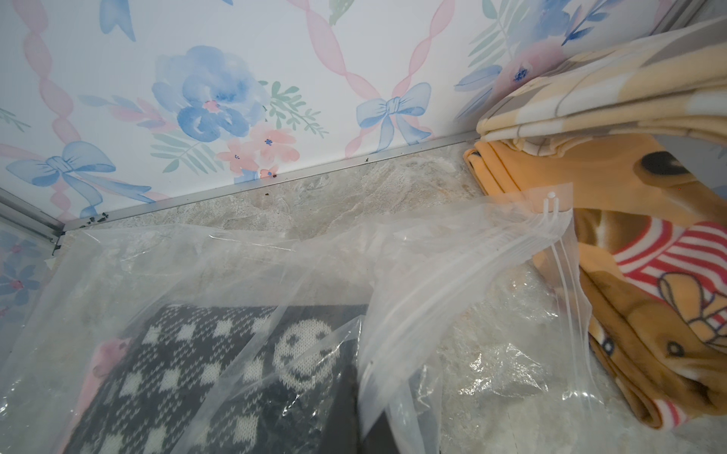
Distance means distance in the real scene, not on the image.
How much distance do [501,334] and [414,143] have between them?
37.7 cm

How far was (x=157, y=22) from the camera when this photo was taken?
310 mm

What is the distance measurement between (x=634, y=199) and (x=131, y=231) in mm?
835

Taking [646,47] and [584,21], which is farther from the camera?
[584,21]

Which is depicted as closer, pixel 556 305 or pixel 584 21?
pixel 556 305

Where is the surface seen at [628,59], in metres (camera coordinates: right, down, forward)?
(0.328, -0.196, 0.309)

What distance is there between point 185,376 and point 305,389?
0.115 metres

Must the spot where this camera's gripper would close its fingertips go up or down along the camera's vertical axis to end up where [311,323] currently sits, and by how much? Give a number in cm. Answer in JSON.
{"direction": "down", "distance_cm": 4.0}

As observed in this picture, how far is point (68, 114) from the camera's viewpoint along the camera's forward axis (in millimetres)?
363

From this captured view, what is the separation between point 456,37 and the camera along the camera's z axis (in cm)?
40.5

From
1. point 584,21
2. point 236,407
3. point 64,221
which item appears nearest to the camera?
point 236,407

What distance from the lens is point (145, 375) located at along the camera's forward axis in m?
0.242

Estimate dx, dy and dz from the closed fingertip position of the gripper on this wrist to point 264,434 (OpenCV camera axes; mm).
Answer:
(-77, 106, 112)

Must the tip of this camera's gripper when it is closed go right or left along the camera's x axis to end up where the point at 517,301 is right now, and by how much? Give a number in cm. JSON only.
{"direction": "right", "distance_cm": 22.6}

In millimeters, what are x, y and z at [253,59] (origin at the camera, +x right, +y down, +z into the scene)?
(-150, -230, 364)

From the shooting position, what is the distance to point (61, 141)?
387 millimetres

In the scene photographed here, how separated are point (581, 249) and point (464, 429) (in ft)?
0.897

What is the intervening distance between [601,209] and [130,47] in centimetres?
68.6

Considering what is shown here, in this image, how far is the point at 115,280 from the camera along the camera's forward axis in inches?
16.22

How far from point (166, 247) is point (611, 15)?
0.849 m

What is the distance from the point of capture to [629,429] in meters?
0.289

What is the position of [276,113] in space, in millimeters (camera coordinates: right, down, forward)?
(-140, -187, 431)

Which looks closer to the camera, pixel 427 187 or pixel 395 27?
pixel 395 27

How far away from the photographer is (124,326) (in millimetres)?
375

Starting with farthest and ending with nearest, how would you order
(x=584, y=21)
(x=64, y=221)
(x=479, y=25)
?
1. (x=64, y=221)
2. (x=584, y=21)
3. (x=479, y=25)

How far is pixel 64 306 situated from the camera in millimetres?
398

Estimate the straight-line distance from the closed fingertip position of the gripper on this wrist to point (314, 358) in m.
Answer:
0.164
